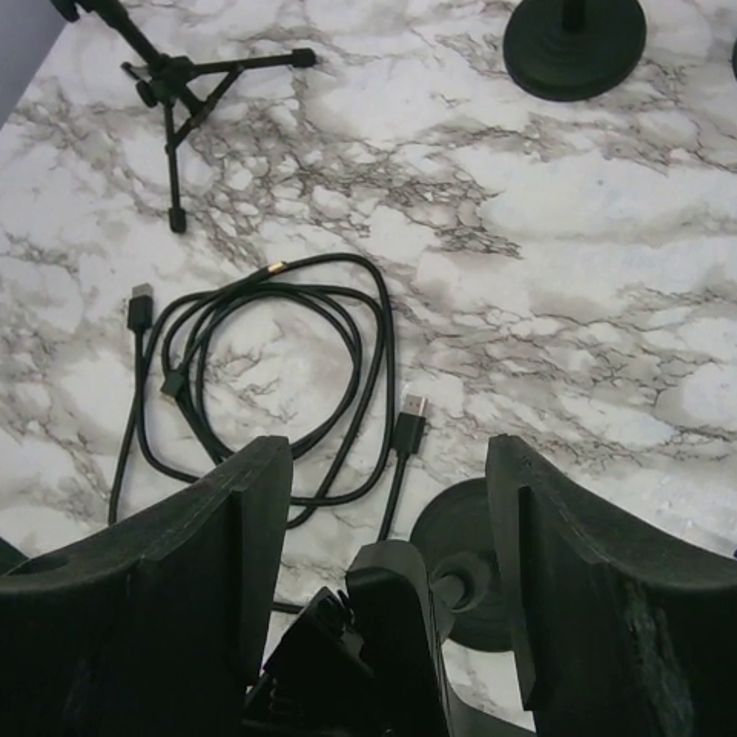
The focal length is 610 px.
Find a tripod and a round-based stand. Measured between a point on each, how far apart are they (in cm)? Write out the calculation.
Tripod: at (161, 80), depth ≈ 48.2 cm
Round-based stand: at (568, 49), depth ≈ 46.2 cm
Offset across the image ≈ 32.3 cm
Depth offset = 48.2 - 46.2 = 2.0 cm
Total distance = sqrt(offset across the image^2 + depth offset^2) = sqrt(32.3^2 + 2.0^2) = 32.4 cm
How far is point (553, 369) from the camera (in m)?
0.42
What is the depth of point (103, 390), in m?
0.50
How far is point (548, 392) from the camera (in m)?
0.42
